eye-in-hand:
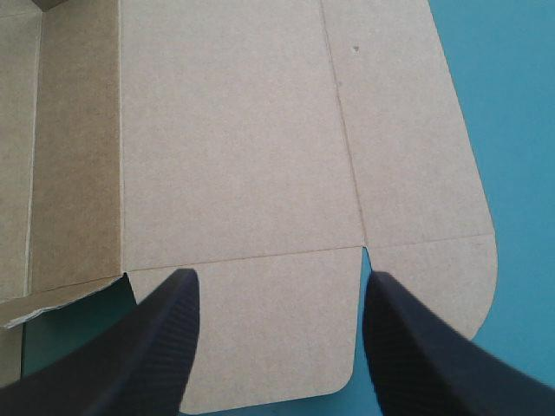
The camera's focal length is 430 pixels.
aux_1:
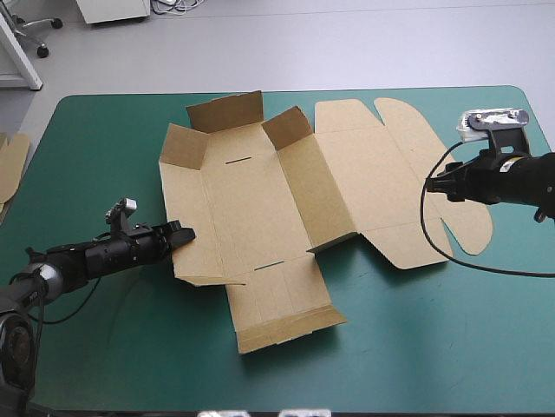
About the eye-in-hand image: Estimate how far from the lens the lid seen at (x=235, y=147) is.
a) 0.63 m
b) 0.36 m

b

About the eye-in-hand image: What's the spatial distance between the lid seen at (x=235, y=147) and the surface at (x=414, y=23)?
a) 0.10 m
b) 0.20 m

b

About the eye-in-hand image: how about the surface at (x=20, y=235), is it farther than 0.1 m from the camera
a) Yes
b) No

a

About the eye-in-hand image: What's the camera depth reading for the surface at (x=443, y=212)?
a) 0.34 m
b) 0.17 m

a

